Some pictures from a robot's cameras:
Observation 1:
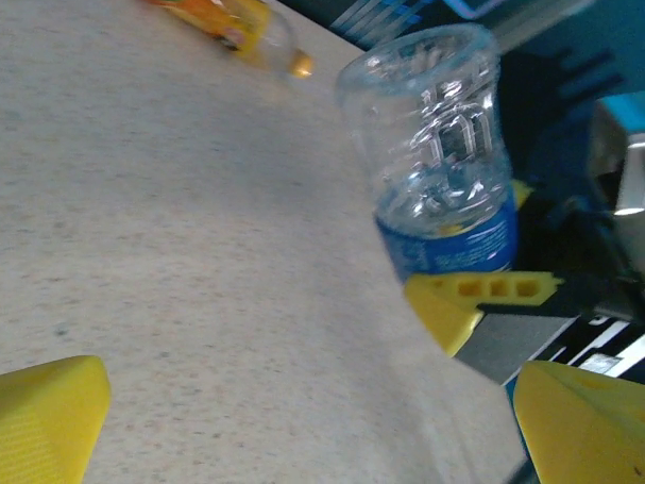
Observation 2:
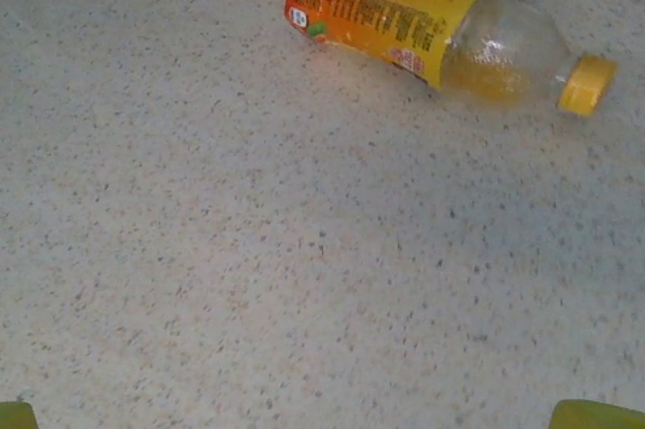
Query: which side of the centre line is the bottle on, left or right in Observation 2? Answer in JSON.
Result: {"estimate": "right"}
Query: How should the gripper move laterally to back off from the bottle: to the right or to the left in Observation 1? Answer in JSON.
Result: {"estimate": "right"}
